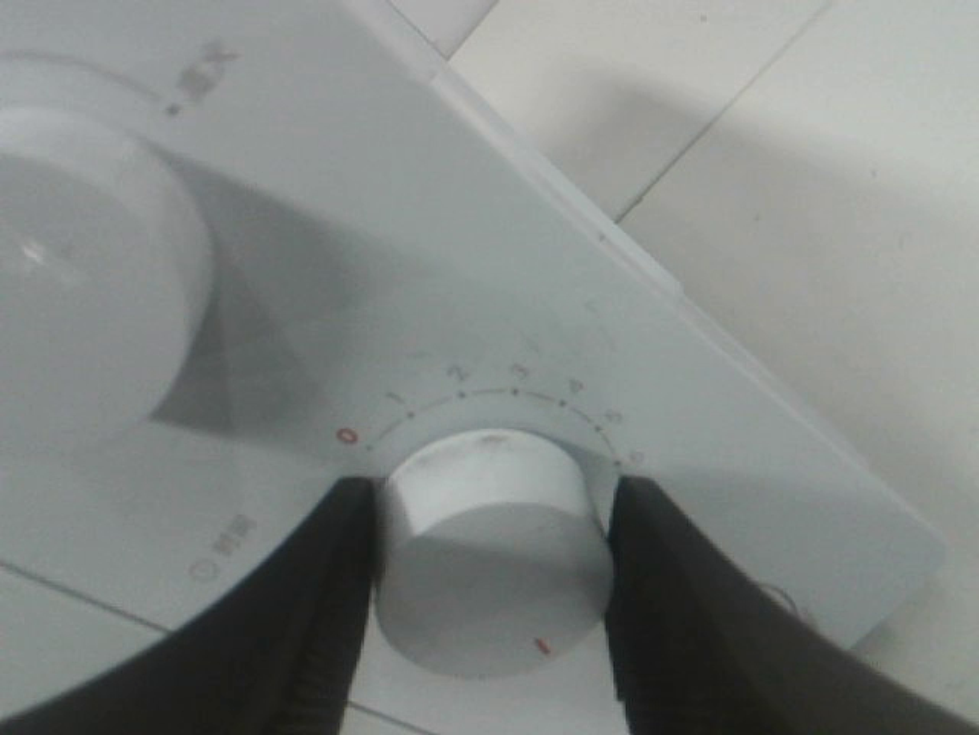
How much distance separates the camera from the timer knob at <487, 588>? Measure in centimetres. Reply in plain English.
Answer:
In this image, the depth of the timer knob at <487, 588> is roughly 11.0 cm.
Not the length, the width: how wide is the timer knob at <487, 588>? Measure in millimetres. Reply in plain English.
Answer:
The breadth of the timer knob at <487, 588> is about 33 mm.
